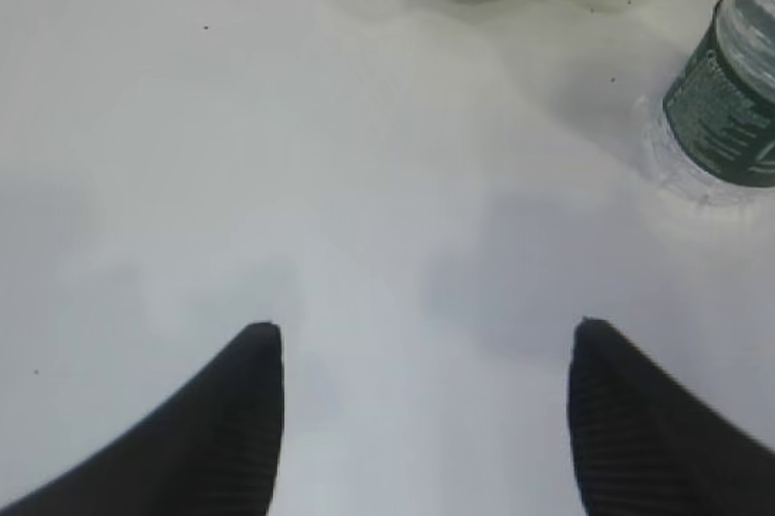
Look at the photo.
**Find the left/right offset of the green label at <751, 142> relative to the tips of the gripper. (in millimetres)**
Right 109 millimetres

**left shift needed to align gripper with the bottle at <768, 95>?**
No

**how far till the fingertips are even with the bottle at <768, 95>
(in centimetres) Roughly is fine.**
11 centimetres

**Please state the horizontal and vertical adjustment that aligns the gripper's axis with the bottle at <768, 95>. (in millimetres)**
Right 105 millimetres, up 22 millimetres

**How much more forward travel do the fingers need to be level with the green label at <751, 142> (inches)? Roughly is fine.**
5 inches

